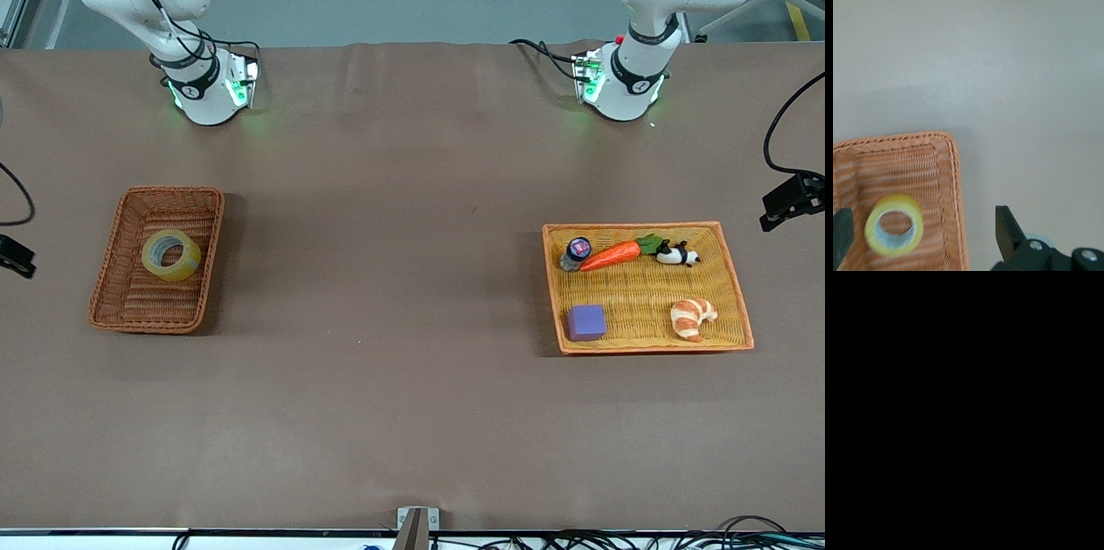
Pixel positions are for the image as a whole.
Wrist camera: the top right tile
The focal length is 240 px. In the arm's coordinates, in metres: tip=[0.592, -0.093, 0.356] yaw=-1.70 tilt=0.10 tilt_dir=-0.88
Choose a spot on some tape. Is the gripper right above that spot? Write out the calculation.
Tape: pixel (895, 225)
Spot straight below the gripper: (922, 145)
Error right in the image: about -0.059 m
Error up in the image: about -0.166 m
Image right, in the arm's axes = (cos(yaw), sin(yaw)) = (cos(-1.70), sin(-1.70)) = (-0.129, -0.992)
Image up, in the arm's axes = (-sin(yaw), cos(yaw)) = (0.992, -0.129)
Move = error right * image right + error up * image up = -0.059 * (-0.129, -0.992) + (-0.166) * (0.992, -0.129) = (-0.157, 0.080) m
New position = tip + move = (0.592, -0.093) + (-0.157, 0.080) = (0.435, -0.013) m
Distance to move = sqrt((-0.157)^2 + 0.080^2) = 0.176 m
Lined up (within 0.02 m)? 0.176 >= 0.02, so no
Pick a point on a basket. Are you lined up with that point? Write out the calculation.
Basket: pixel (954, 178)
Spot straight below the gripper: (922, 145)
Error right in the image: about 0.059 m
Error up in the image: about -0.057 m
Image right, in the arm's axes = (cos(yaw), sin(yaw)) = (cos(-1.70), sin(-1.70)) = (-0.129, -0.992)
Image up, in the arm's axes = (-sin(yaw), cos(yaw)) = (0.992, -0.129)
Move = error right * image right + error up * image up = 0.059 * (-0.129, -0.992) + (-0.057) * (0.992, -0.129) = (-0.064, -0.051) m
New position = tip + move = (0.592, -0.093) + (-0.064, -0.051) = (0.528, -0.144) m
Distance to move = sqrt((-0.064)^2 + (-0.051)^2) = 0.082 m
Lined up (within 0.02 m)? 0.082 >= 0.02, so no
